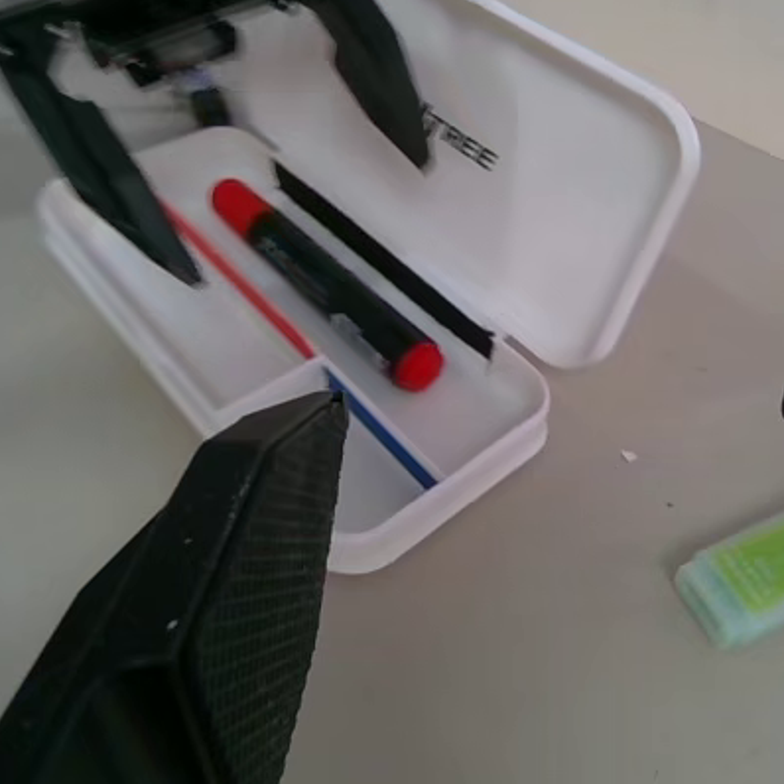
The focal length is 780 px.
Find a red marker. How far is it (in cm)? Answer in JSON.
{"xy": [406, 355], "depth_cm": 24.3}
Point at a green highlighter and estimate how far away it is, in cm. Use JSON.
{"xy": [761, 580], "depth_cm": 21.3}
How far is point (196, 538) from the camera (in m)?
0.066
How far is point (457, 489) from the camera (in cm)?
21.8
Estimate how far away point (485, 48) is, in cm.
24.4
